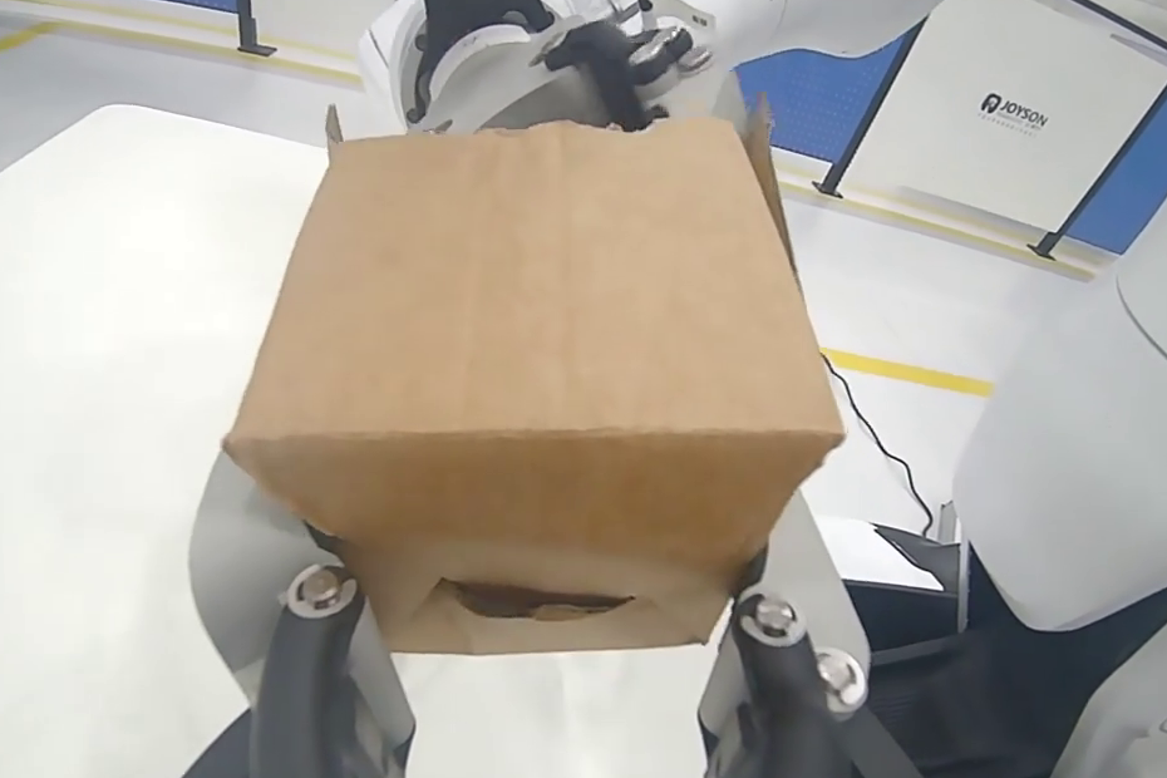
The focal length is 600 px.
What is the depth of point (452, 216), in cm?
9.9
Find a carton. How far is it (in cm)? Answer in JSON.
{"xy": [536, 316], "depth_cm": 8.4}
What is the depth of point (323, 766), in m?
0.067
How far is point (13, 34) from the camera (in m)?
2.232
